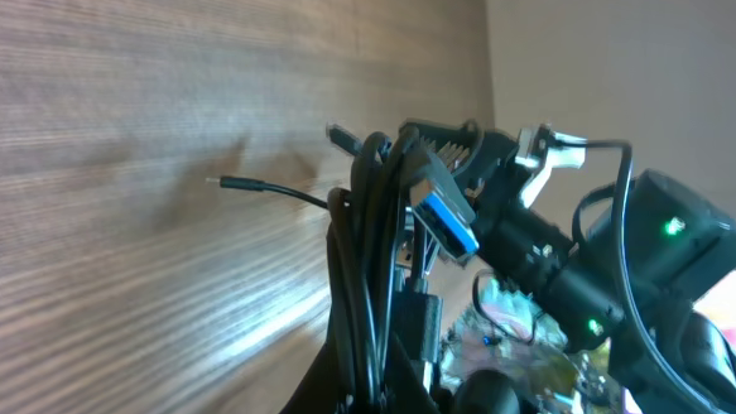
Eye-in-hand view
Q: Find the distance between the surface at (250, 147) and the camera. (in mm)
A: 320 mm.
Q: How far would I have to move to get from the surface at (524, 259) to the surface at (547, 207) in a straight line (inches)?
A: 23.5 in.
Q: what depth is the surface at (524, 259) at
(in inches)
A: 11.7 in.
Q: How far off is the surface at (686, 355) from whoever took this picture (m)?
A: 0.256 m.
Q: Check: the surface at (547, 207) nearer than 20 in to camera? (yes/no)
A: No.
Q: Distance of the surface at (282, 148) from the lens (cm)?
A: 34.9 cm.
